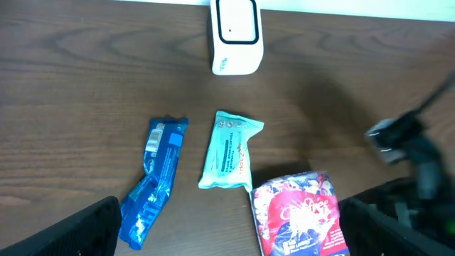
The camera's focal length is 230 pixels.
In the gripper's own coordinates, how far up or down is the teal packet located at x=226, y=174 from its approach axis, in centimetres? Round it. Down: 14 centimetres
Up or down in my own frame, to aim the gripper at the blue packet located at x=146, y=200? Down
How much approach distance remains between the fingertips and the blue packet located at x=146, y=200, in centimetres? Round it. 16 centimetres
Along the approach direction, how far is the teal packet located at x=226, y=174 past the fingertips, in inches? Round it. 8 inches
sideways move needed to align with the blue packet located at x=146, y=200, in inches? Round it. Left: 4 inches
